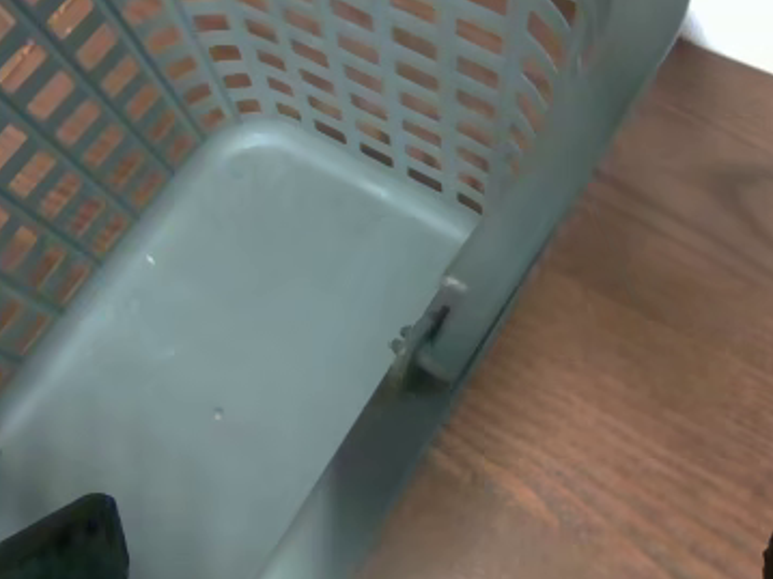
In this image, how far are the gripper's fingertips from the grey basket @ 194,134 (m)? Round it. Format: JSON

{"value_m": 0.42}

